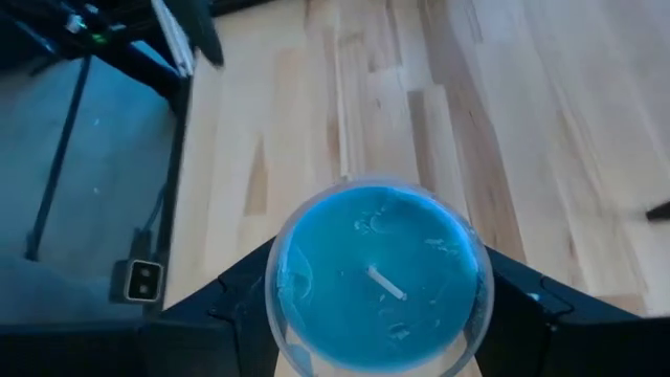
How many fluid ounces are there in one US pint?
There are 16 US fluid ounces in one US pint.
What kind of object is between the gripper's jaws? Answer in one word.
Candle
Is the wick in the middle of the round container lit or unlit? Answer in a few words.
It is unlit.
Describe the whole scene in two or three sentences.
A blue candle in a clear round container sits between the black jaws of a gripper, seen from above. Beneath it is a light wooden surface with planks of varying tones. To the left, past the edge of the wood, are dark framing, cables and a black plug-like connector over a bluish-grey floor.
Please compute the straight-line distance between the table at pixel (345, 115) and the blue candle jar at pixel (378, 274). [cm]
36.9 centimetres
